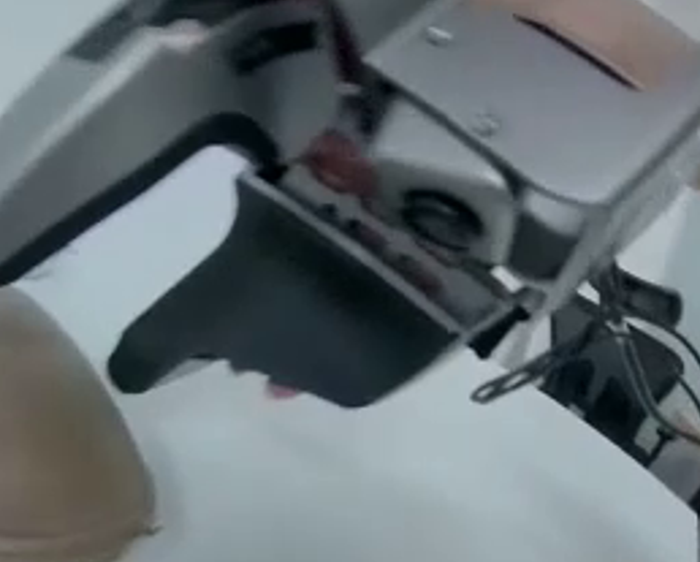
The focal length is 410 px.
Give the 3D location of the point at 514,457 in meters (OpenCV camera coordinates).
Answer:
(0.136, 0.126, 0.324)

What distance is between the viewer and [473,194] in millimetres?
100

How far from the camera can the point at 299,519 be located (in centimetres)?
16.0

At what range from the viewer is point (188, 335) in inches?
5.25

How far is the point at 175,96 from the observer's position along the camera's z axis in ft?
0.30

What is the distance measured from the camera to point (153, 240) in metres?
0.46

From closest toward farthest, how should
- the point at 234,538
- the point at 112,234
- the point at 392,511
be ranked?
the point at 234,538 < the point at 392,511 < the point at 112,234

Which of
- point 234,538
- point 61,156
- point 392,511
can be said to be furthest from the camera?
point 392,511

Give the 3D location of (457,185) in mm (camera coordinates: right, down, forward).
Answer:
(24, -21, 100)

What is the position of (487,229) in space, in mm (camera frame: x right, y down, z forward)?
(32, -12, 106)

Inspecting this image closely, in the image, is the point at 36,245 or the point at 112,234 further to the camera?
the point at 112,234

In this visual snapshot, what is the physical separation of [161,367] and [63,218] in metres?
0.07

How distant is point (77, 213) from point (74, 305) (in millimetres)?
234

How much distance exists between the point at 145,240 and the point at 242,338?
1.251 ft

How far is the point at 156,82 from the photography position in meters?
0.09

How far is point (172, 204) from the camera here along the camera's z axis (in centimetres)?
47.0

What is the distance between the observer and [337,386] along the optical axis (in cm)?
14.1

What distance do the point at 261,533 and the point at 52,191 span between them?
144 mm

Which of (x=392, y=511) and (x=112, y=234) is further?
(x=112, y=234)

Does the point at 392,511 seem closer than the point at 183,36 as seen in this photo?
No

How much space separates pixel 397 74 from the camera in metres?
0.10

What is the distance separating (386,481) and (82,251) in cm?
39.2

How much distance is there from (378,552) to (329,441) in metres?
0.07
